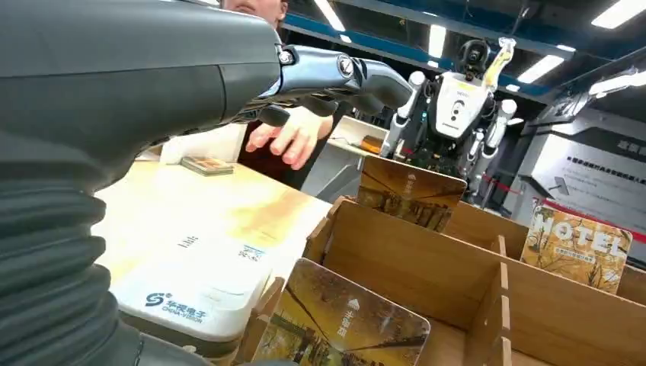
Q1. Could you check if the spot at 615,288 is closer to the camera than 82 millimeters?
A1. no

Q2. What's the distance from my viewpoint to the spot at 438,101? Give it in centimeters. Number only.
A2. 206.2

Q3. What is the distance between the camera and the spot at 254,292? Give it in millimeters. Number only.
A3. 229

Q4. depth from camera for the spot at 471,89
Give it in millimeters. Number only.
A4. 1980

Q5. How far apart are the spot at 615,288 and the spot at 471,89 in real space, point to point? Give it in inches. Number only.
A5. 81.0

